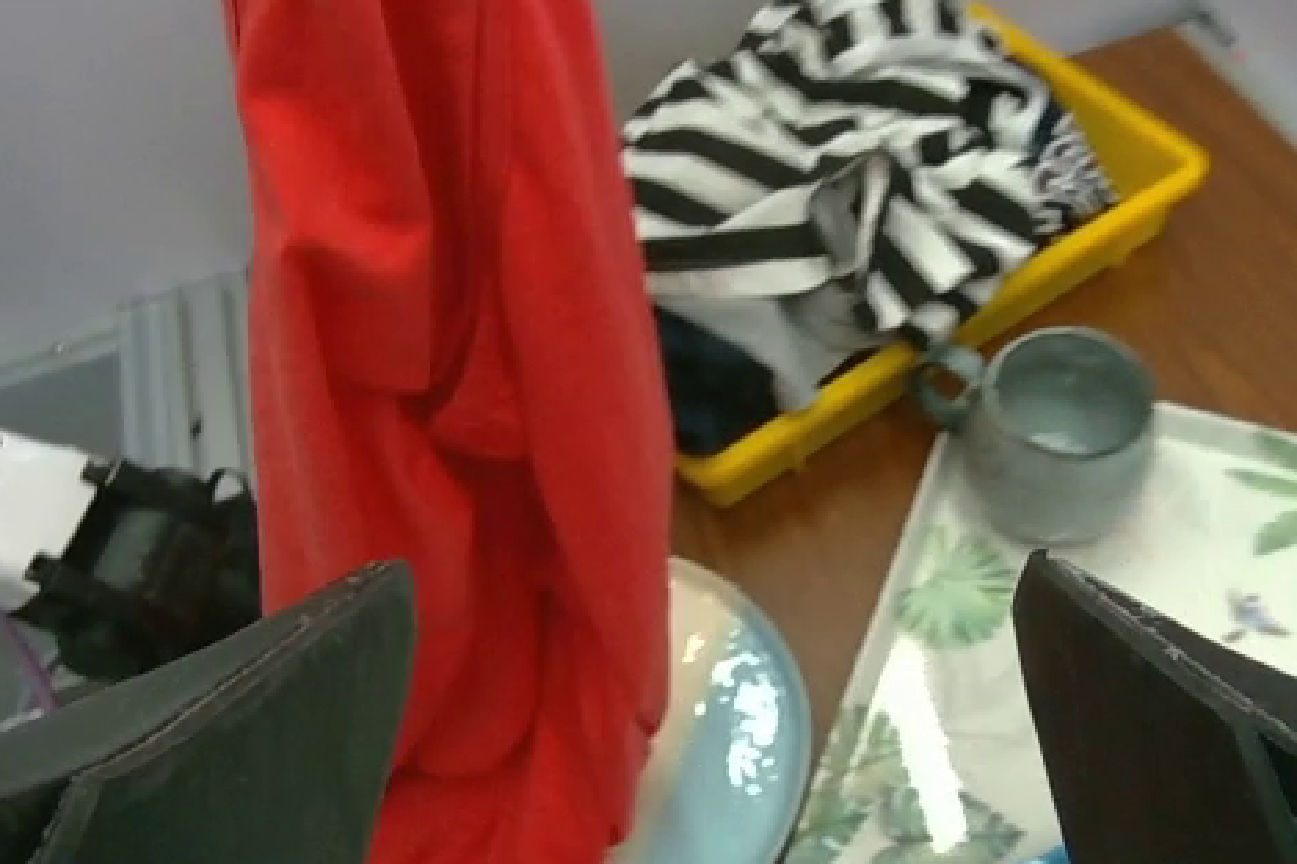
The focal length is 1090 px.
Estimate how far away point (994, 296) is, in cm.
60.5
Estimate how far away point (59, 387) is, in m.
0.71
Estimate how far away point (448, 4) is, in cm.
23.1
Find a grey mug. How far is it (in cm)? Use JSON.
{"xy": [1052, 420], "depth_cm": 56.4}
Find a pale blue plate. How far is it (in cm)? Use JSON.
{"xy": [729, 766], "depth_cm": 52.4}
